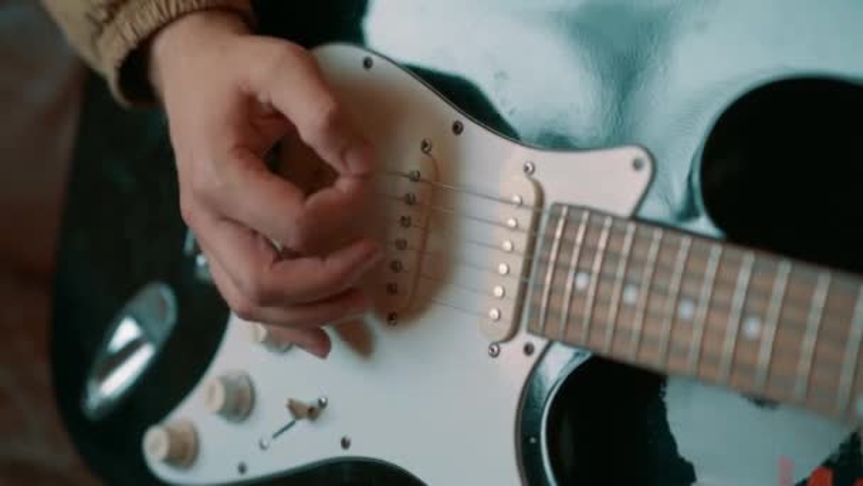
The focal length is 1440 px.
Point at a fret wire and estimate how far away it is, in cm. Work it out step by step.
Location: (645, 290)
Edges: (632, 357), (657, 228)
Size in pixels = sqrt((657 - 632)^2 + (357 - 228)^2) = 131 px
Actual size ≈ 5.5 cm
Distance from the camera = focal length * actual size / size in pixels = 1440 * 5.5 / 131 = 60.5 cm
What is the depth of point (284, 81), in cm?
64.9
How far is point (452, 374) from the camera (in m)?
0.67
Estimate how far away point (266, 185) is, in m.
0.64
